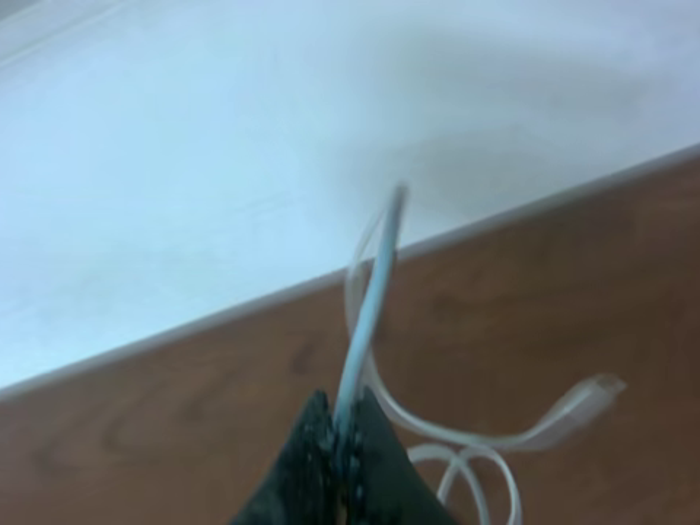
- Camera-to-pixel column 323, row 199 range?
- About 16.4 inches.
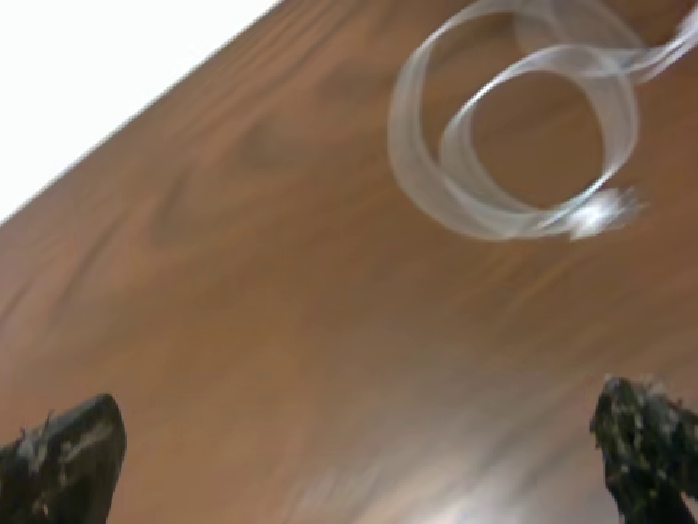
- Camera-to-pixel column 419, row 40 range?
- About 11.1 inches.
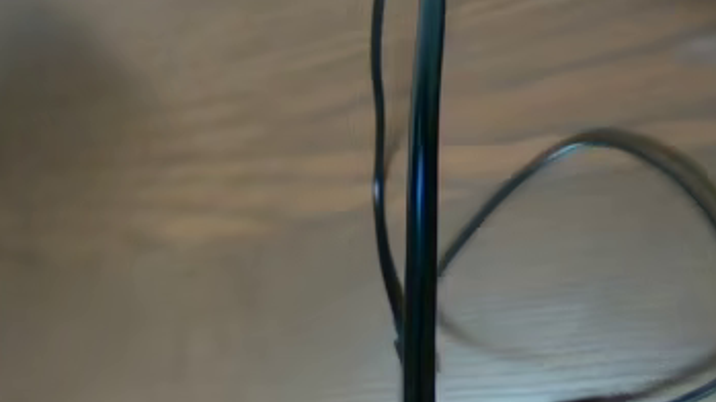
- Camera-to-pixel column 87, row 64 range?
- About 15.9 inches.
